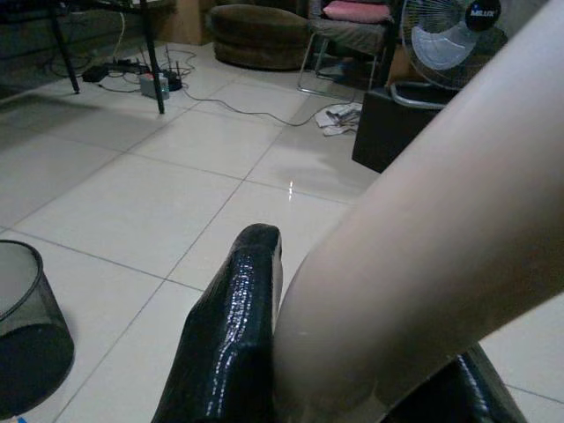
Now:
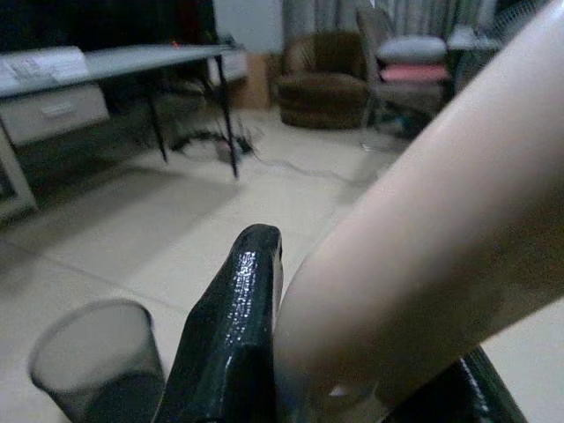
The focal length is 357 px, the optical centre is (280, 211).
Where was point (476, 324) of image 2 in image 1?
on the gripper
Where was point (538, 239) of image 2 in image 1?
on the gripper
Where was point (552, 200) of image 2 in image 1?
on the gripper
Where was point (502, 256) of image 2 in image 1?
on the gripper
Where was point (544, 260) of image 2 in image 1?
on the gripper
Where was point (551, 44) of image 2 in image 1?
out of view
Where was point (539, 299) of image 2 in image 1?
on the gripper
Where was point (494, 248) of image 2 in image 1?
on the gripper
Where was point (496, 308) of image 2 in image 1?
on the gripper
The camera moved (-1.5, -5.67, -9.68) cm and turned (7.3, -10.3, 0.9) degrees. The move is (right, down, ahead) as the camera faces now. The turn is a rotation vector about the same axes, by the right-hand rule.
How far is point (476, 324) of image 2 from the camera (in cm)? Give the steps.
In image 1: it moves with the camera, so can't triangulate
Depth by eye ≈ 7.5 cm
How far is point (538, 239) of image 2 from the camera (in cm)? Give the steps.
In image 1: it moves with the camera, so can't triangulate
Depth by eye ≈ 6.1 cm
